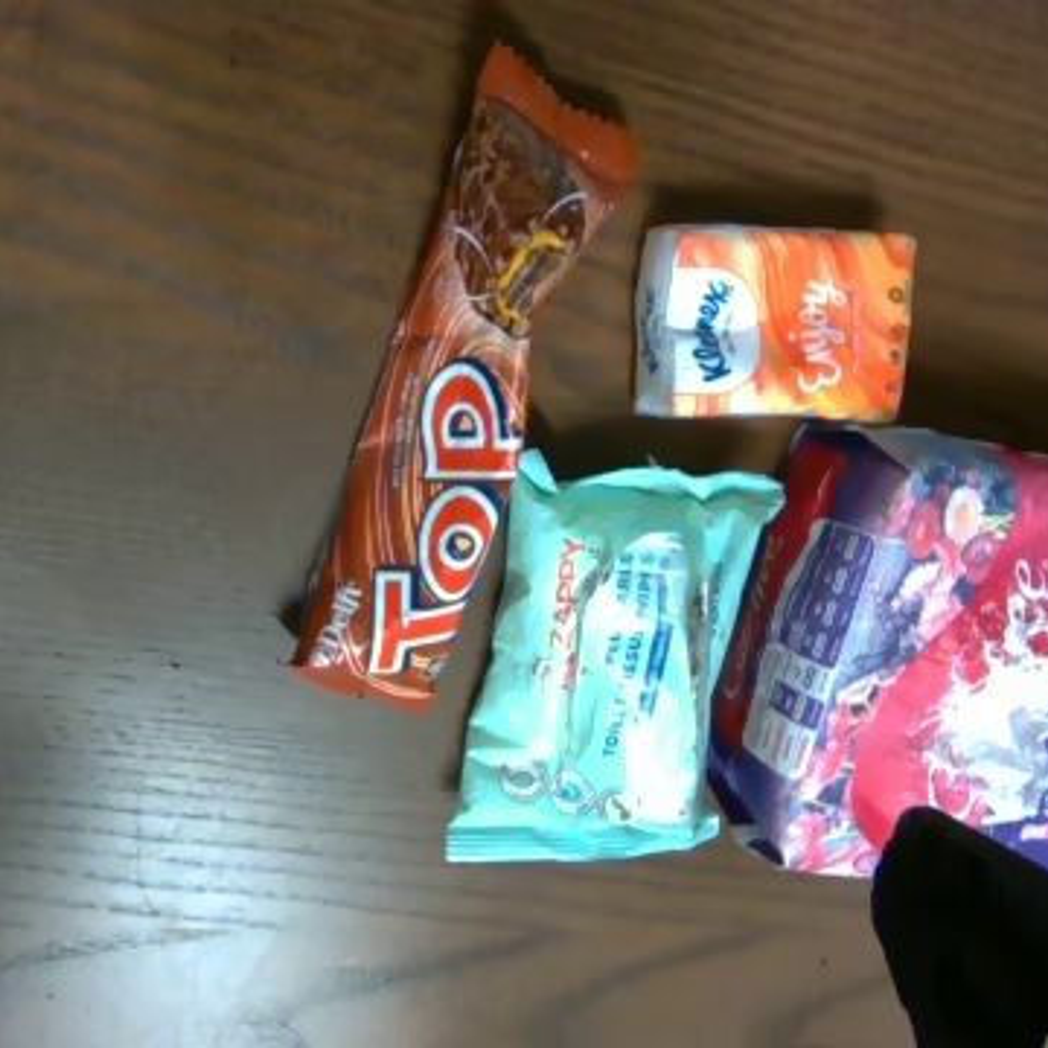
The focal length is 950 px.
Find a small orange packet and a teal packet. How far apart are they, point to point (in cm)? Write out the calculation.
Small orange packet: pixel (775, 321), depth: about 25.1 cm
Teal packet: pixel (615, 662), depth: about 26.2 cm
Difference across the image: about 10.1 cm
Depth difference = 26.2 - 25.1 = 1.1 cm
Distance = sqrt(difference across the image^2 + depth difference^2) = sqrt(10.1^2 + 1.1^2) = 10.2 cm
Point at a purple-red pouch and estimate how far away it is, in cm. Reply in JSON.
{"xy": [970, 653], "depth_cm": 25.5}
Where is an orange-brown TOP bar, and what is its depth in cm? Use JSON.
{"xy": [441, 441], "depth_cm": 25.3}
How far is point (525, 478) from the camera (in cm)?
26.2
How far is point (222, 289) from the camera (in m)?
0.252
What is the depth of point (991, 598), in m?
0.252
